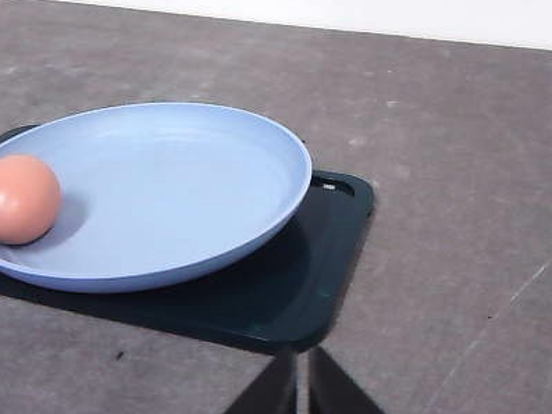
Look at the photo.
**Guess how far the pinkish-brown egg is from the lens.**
Roughly 32.8 centimetres.

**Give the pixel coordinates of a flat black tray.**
(288,292)

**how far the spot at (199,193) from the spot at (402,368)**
Best guess: 17.2 centimetres.

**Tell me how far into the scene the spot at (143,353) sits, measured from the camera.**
29.0 centimetres.

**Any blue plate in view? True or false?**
true

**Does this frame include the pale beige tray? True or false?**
false

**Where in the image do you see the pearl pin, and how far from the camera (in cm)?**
This photo doesn't show any pearl pin.

